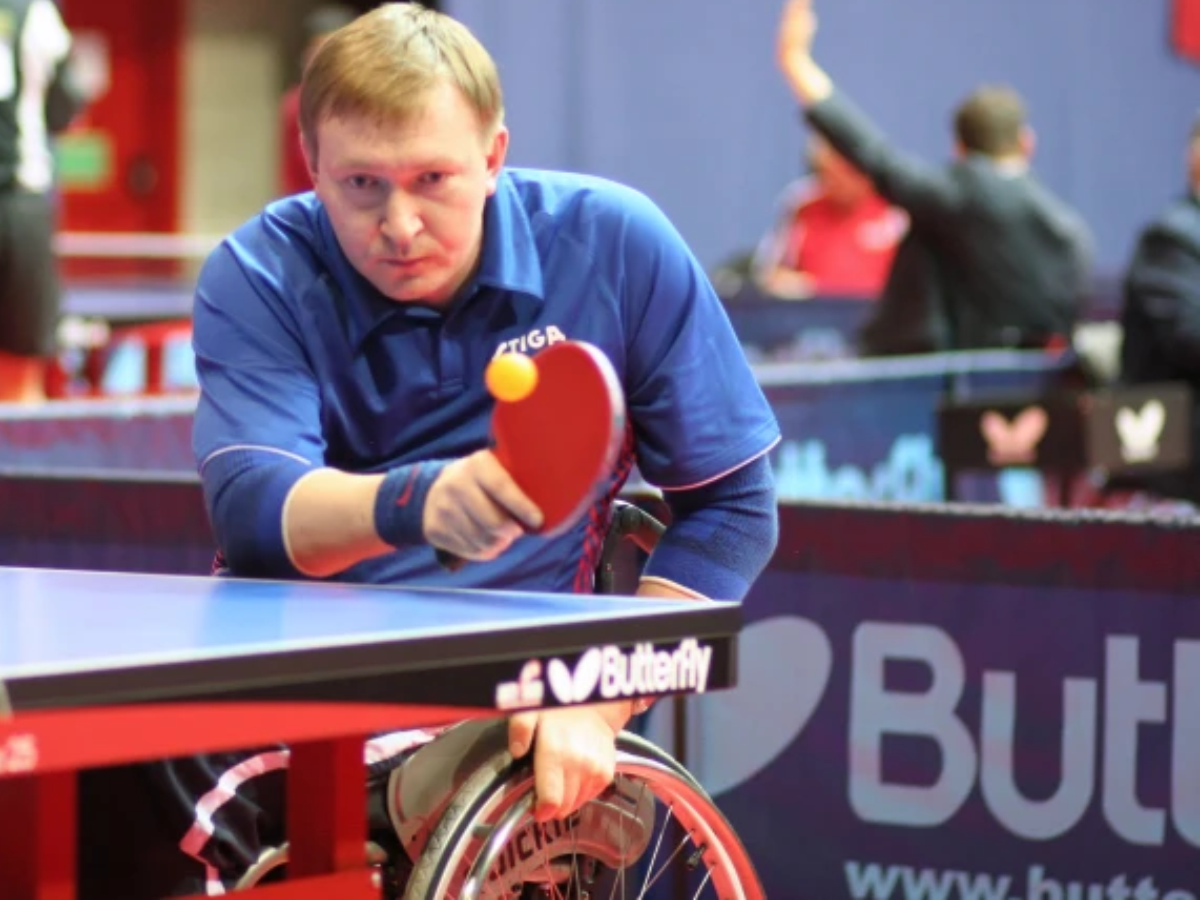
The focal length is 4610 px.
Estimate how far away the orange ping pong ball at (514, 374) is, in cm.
343.6
